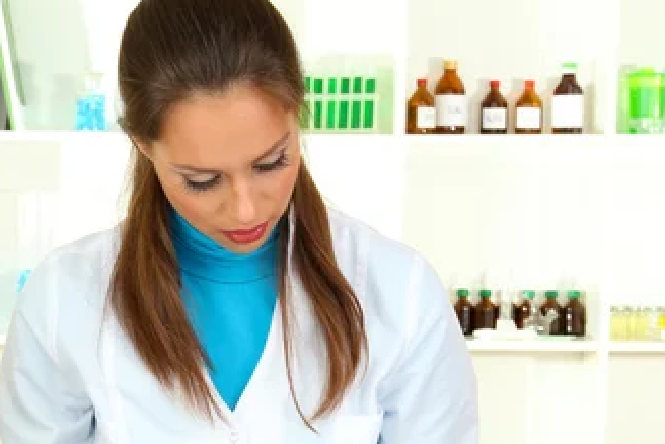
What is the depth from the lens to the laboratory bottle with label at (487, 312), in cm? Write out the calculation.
Edge pixels: (485, 289), (485, 329)
Actual size across the view ~ 8.9 cm
Size in the image = 329 - 289 = 40 px
Focal length ~ 1600 px
Distance = focal length * actual size / size in the image = 1600 * 8.9 / 40 = 356.0 cm
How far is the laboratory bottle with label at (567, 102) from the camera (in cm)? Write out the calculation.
Edge pixels: (567, 62), (567, 133)
Actual size across the view ~ 15.1 cm
Size in the image = 133 - 62 = 71 px
Distance = focal length * actual size / size in the image = 1600 * 15.1 / 71 = 340.3 cm
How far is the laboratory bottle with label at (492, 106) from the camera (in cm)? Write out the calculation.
Edge pixels: (494, 79), (494, 134)
Actual size across the view ~ 11.7 cm
Size in the image = 134 - 79 = 55 px
Distance = focal length * actual size / size in the image = 1600 * 11.7 / 55 = 340.4 cm
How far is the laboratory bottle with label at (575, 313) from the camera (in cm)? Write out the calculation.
Edge pixels: (574, 290), (575, 337)
Actual size across the view ~ 10.2 cm
Size in the image = sqrt((575 - 574)**2 + (337 - 290)**2) = 47 px
Distance = focal length * actual size / size in the image = 1600 * 10.2 / 47 = 347.2 cm
